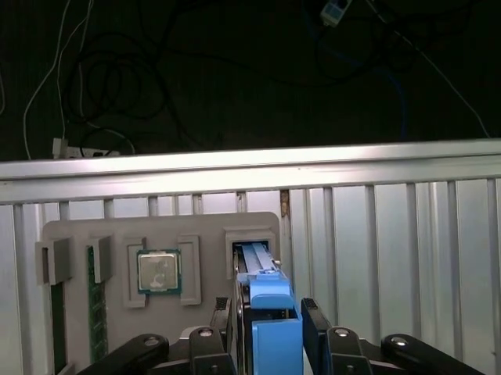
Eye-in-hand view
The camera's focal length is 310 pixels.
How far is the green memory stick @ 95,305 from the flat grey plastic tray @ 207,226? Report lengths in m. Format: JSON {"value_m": 0.111}
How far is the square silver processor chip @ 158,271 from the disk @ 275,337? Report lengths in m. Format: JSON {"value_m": 0.164}
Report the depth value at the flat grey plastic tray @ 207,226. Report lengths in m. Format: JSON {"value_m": 0.275}
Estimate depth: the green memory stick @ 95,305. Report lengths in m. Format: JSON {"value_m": 0.252}
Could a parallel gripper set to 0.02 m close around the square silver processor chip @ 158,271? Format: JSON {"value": false}
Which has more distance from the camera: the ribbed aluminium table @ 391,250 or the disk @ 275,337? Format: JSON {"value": "ribbed aluminium table"}
